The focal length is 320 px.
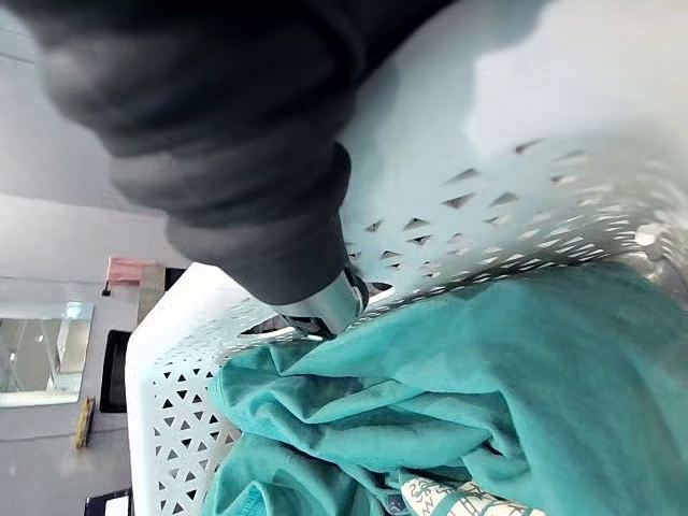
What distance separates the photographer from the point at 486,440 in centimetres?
12.0

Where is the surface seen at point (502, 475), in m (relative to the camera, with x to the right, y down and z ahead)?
(0.057, 0.071, 0.111)

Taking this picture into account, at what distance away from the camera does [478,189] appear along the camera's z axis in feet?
0.246

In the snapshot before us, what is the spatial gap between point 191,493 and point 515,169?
0.236m

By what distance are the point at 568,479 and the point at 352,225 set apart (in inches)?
3.80

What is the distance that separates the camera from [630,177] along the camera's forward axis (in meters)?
0.076

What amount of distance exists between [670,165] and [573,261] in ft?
0.207

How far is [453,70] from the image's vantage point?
0.165 feet

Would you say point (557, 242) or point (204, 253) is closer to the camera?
point (204, 253)

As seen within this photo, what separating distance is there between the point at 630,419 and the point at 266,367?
0.505 feet

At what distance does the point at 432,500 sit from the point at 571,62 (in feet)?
0.467

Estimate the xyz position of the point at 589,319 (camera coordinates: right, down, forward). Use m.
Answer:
(0.086, 0.017, 0.110)

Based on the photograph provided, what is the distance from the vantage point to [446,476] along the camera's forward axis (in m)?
0.138

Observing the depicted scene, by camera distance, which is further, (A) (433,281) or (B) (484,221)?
(A) (433,281)

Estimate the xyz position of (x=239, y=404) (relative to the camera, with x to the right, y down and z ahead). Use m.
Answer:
(-0.052, 0.072, 0.174)

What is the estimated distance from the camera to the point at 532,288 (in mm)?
115

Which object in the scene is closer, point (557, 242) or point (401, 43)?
point (401, 43)

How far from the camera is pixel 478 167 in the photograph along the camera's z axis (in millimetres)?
68

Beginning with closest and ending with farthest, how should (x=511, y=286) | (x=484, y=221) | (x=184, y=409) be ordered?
1. (x=484, y=221)
2. (x=511, y=286)
3. (x=184, y=409)

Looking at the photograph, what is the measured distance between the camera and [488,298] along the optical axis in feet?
0.391

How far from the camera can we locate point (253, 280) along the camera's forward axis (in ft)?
0.249

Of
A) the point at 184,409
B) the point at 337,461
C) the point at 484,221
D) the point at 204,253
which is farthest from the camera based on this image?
the point at 184,409

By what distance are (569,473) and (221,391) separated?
15.9cm
